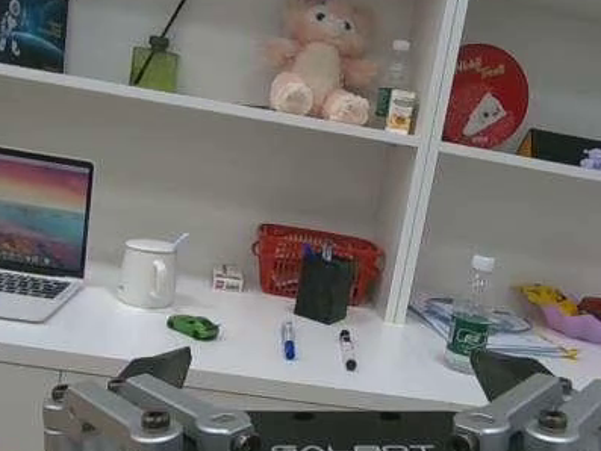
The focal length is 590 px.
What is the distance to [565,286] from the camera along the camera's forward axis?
4.497ft

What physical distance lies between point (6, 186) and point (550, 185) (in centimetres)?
108.9

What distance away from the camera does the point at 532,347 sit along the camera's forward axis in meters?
1.048

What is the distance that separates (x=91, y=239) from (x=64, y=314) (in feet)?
1.435

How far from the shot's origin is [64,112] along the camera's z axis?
4.033 ft

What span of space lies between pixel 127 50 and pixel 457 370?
0.893 m

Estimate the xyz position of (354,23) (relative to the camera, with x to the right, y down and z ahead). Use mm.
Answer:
(108, -401, 1173)

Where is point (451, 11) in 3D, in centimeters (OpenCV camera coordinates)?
(26.3, -37.3, 102.5)

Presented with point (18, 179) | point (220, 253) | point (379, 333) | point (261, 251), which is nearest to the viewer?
point (18, 179)

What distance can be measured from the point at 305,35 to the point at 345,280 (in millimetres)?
488

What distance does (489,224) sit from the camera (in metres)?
1.335

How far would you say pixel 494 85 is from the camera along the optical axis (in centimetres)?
121.1

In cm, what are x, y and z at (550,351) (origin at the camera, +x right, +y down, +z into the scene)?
(44.8, 22.7, 105.5)

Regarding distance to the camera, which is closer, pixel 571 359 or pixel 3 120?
pixel 571 359

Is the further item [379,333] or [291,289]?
[291,289]

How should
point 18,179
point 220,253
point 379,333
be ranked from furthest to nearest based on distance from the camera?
point 220,253 > point 379,333 > point 18,179

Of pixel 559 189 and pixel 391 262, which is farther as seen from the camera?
pixel 559 189

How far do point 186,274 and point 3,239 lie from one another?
0.353 m

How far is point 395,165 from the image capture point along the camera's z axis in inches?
47.17

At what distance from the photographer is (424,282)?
1.341m

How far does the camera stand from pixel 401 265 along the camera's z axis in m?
1.087

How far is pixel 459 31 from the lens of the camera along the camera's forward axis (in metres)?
1.030

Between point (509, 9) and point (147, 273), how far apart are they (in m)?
0.936
